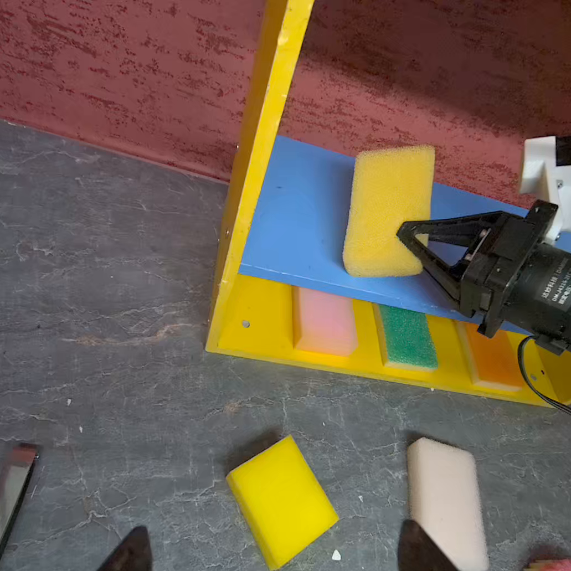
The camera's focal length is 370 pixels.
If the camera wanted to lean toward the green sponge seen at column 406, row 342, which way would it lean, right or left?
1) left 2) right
2) right
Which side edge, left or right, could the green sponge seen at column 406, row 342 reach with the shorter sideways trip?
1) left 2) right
2) right
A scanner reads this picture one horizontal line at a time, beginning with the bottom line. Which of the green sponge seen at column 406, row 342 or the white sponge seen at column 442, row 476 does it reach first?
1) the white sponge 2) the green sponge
1) the white sponge
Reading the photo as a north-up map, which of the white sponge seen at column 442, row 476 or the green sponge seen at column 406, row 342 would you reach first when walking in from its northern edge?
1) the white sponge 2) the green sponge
2) the green sponge
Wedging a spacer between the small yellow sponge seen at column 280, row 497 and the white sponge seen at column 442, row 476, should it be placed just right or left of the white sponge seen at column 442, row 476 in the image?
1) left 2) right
1) left
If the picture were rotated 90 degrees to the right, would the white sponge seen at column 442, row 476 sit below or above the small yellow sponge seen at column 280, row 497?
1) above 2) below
2) below
